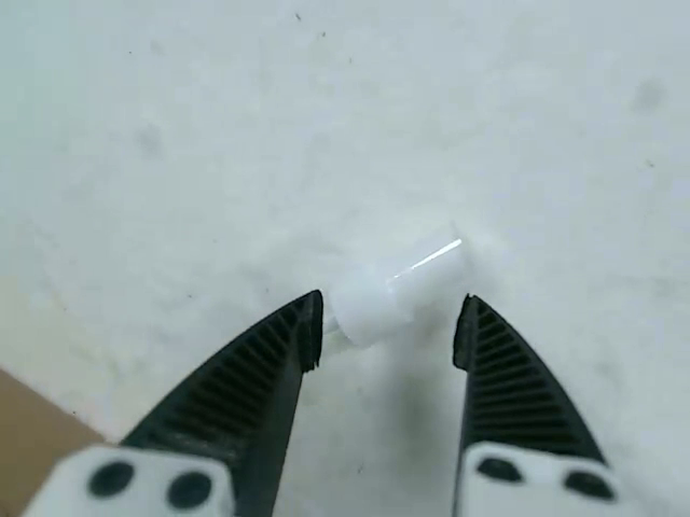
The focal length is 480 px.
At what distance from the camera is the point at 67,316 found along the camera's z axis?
8.53 inches

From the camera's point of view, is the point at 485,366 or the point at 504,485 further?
the point at 485,366

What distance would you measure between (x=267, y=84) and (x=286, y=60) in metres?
0.011

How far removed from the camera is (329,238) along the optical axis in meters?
0.174

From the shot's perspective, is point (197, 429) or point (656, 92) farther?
point (656, 92)

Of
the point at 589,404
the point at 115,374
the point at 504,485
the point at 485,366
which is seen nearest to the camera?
the point at 504,485

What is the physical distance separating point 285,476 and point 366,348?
6.2 cm

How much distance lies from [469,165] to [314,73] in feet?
0.210

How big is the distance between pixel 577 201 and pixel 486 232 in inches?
1.09

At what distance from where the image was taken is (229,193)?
18.6 cm

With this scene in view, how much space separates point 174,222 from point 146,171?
24 mm

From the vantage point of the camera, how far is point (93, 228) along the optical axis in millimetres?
208

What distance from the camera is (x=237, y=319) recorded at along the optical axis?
18.8 cm

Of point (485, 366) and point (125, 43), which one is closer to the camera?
point (485, 366)

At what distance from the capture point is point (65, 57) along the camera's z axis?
0.207 meters

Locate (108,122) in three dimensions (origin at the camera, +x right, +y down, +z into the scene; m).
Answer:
(-0.102, -0.057, 0.202)

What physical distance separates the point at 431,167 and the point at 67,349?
17.9 centimetres

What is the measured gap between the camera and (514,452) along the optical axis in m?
0.079

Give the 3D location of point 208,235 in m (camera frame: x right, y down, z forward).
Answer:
(-0.057, -0.009, 0.190)

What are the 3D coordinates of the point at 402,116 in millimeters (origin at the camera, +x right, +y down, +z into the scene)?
(16, -48, 163)

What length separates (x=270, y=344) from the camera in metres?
0.117

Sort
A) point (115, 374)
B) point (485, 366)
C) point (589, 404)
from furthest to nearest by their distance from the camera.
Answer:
point (115, 374)
point (589, 404)
point (485, 366)

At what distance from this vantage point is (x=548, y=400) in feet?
0.314
